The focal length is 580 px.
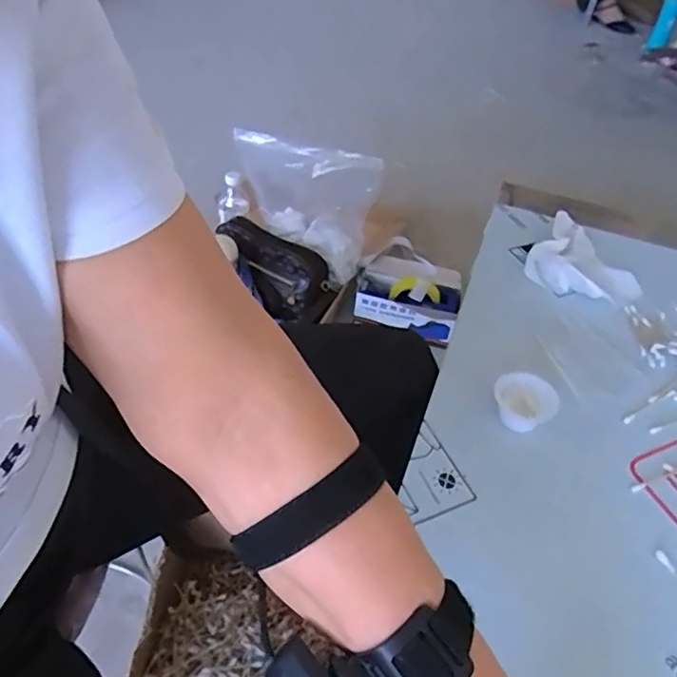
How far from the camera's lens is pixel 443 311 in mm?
1141

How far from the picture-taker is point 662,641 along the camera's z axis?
394 mm

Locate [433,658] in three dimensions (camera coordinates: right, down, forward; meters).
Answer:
(0.041, 0.138, 0.251)

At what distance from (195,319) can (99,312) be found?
0.036 metres

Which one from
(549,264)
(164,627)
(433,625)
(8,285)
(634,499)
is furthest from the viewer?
(164,627)

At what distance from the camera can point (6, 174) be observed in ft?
0.576

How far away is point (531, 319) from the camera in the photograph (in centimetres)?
61.7

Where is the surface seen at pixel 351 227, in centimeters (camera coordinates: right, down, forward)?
(2.6, -22.6, 118.8)

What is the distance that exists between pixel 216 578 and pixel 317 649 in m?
0.170

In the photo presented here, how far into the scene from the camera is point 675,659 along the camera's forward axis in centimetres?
38.8

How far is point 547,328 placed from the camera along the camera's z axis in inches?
23.55

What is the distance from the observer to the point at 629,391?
538 millimetres

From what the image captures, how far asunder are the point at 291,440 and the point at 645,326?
0.491m

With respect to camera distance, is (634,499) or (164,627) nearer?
(634,499)

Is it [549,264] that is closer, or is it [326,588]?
[326,588]

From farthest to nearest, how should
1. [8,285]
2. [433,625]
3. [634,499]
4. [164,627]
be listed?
[164,627] > [634,499] > [433,625] > [8,285]

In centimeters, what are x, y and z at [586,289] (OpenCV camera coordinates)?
(26.5, -5.2, 62.4)

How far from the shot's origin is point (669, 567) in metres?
0.430

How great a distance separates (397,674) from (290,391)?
0.430 ft

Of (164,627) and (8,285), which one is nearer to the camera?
(8,285)

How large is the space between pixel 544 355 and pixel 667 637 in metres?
0.255

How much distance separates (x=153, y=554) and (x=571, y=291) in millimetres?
577

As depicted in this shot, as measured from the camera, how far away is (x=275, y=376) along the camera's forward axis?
0.259m
